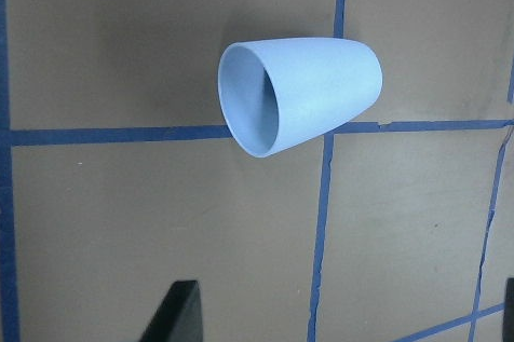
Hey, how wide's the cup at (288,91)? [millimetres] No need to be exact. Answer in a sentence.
Width-wise, the cup at (288,91) comes in at 68mm.
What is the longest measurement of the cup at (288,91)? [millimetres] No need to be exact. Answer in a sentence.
Tip to tip, the cup at (288,91) measures about 119mm.
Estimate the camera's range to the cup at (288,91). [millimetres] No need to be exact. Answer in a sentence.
The estimated depth of the cup at (288,91) from the camera is 316mm.
